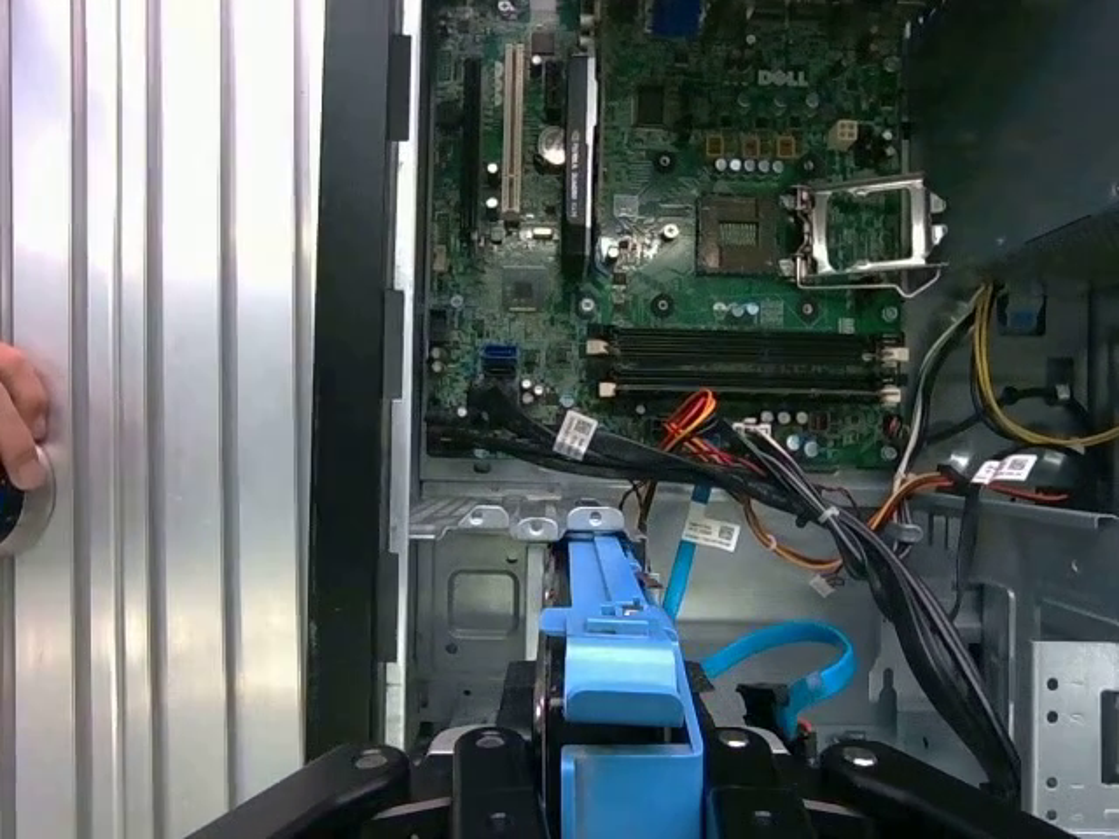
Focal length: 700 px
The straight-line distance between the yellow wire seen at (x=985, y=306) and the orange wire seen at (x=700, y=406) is 167mm.
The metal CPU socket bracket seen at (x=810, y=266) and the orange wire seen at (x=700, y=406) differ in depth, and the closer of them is the orange wire.
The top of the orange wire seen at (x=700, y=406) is 79mm above the table.
